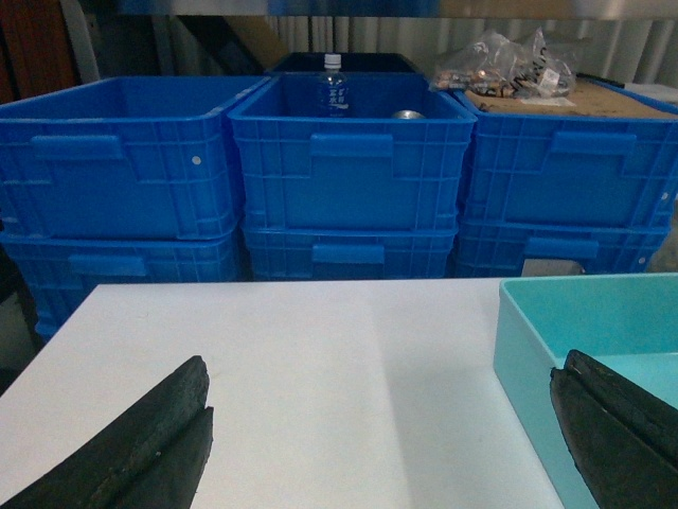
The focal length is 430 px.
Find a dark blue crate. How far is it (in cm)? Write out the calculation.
Position in the image: (542, 169)
Opposite edges: (558, 223), (568, 117)
Span in the image = √((568 - 558)² + (223 - 117)²) = 106 px
Real span ≈ 15.5 cm
Depth = focal length × real span / span in the image = 430 × 15.5 / 106 = 62.9 cm
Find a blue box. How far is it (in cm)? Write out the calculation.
Position in the image: (371, 170)
Opposite edges: (241, 152), (463, 152)
Span in the image = 463 - 241 = 222 px
Real span ≈ 28.8 cm
Depth = focal length × real span / span in the image = 430 × 28.8 / 222 = 55.8 cm
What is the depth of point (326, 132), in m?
0.534
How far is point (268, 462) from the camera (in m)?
0.354
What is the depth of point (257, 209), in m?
0.598
